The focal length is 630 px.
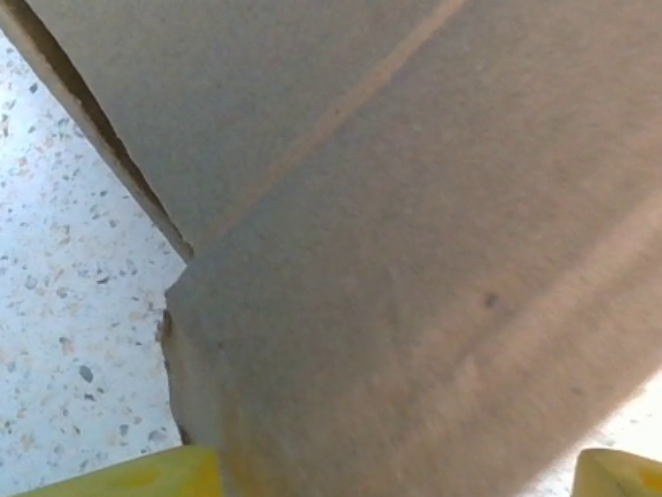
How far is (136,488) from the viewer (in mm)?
79

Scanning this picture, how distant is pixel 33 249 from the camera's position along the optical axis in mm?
196

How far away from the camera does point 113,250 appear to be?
0.188 metres

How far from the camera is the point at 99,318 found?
0.610 ft

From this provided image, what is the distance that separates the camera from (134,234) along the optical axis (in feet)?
0.612

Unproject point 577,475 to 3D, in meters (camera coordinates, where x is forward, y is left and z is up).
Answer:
(0.089, -0.036, -0.033)

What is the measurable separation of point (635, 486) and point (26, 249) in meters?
0.181

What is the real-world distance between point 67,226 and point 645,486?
0.172 meters

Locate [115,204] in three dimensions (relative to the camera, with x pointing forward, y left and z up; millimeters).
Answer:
(190, 63, 13)

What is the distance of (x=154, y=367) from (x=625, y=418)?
0.404ft

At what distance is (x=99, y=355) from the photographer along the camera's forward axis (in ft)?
0.604

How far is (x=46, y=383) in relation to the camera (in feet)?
0.617

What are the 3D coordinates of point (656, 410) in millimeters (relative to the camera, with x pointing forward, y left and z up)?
(137, -74, -37)

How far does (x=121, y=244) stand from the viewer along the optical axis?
0.187 meters

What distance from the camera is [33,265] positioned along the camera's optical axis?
196mm

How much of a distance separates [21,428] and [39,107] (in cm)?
9.7
